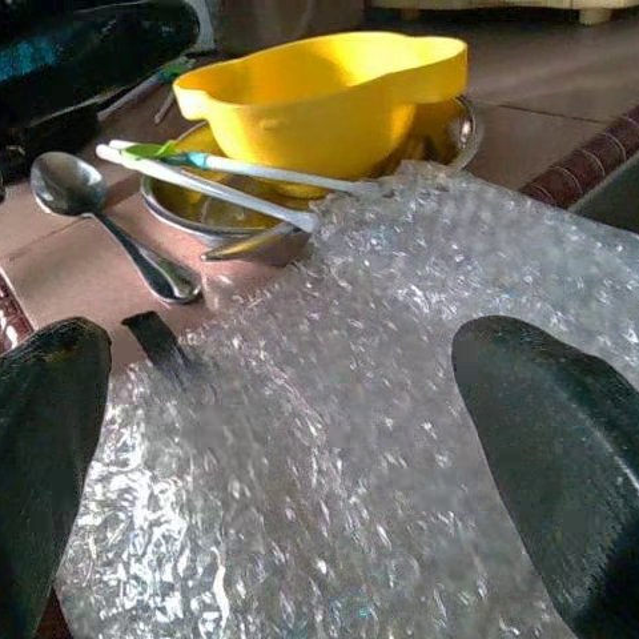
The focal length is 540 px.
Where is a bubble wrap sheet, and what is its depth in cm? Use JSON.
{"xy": [298, 491], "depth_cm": 12.4}
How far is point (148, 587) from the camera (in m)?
0.12
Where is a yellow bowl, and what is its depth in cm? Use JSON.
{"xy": [320, 105], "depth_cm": 22.0}
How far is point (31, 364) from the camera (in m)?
0.07
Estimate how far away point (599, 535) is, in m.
0.06
